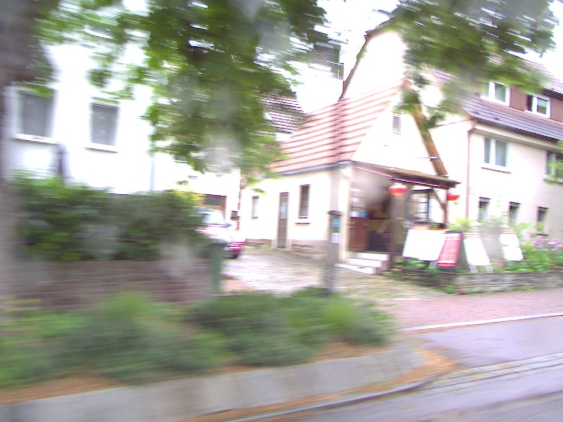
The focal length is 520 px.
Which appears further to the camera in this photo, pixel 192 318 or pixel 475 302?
pixel 475 302

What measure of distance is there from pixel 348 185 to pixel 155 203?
26.7 ft

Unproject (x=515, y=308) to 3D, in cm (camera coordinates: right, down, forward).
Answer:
(448, 182, 1029)

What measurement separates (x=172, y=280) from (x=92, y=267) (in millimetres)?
1388

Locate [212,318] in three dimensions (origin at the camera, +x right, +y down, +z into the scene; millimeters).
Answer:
(-707, 1050, 5192)

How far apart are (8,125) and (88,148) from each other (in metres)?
7.80

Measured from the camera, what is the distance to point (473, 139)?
20.2 meters

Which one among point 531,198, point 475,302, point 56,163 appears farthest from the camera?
point 531,198

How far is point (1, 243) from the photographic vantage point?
173 inches

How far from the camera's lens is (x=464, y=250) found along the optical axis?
13529mm

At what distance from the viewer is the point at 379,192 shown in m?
20.5

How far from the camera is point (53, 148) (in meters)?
9.51

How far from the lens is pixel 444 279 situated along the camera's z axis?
13.1m

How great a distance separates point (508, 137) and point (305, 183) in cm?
906

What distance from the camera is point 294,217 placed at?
18123mm

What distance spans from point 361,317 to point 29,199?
4.89 metres

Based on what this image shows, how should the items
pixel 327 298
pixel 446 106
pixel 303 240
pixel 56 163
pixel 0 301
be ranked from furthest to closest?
pixel 303 240 > pixel 56 163 > pixel 446 106 > pixel 327 298 > pixel 0 301

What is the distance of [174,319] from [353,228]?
1077 centimetres

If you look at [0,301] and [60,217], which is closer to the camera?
[0,301]

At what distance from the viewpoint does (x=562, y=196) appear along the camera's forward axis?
2360cm

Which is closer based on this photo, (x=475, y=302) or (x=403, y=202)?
(x=475, y=302)

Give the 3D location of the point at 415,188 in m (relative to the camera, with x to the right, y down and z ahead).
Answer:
(4.27, -0.69, 17.12)

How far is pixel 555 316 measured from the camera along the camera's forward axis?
9947 millimetres
